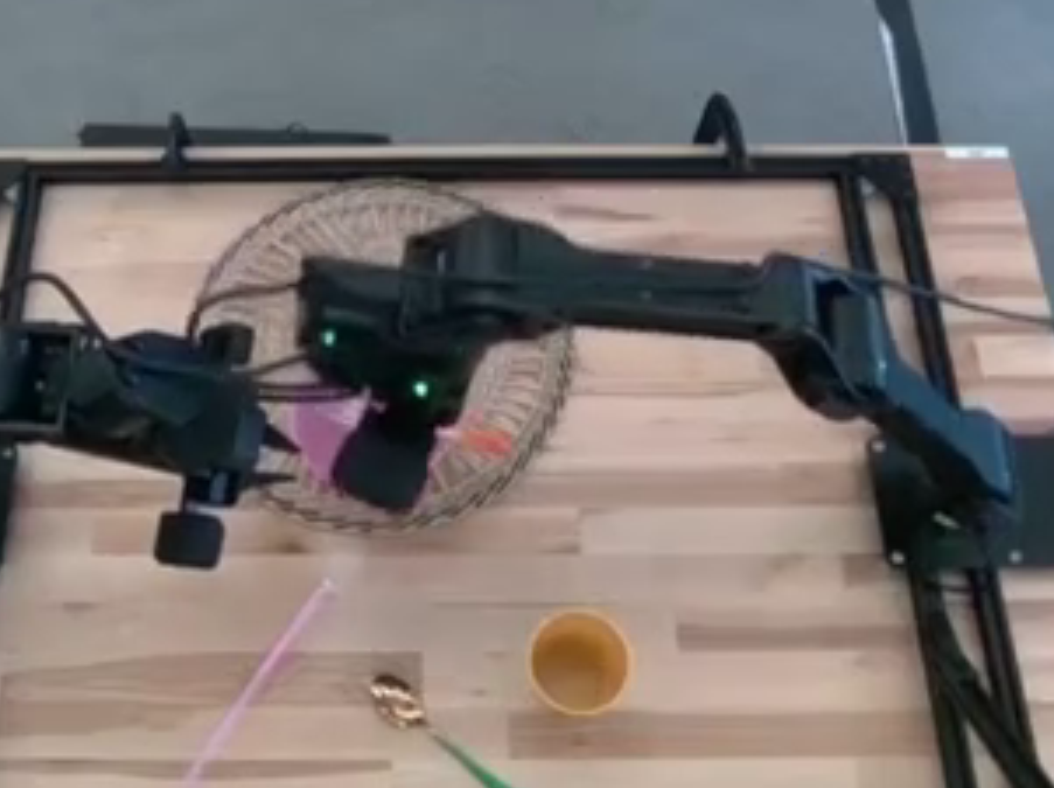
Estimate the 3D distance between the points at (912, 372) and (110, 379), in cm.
55.8
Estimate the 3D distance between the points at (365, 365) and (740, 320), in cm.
26.0
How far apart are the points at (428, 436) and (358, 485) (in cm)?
7.1
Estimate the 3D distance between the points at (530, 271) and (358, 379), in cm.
17.5
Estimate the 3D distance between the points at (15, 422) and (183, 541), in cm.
14.5
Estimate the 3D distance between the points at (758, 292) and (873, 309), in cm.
11.2
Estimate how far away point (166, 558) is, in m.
0.773
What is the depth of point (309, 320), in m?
0.712
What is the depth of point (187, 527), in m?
0.777
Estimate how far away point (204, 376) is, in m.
0.751
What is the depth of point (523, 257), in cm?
67.2
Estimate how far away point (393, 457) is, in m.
0.781
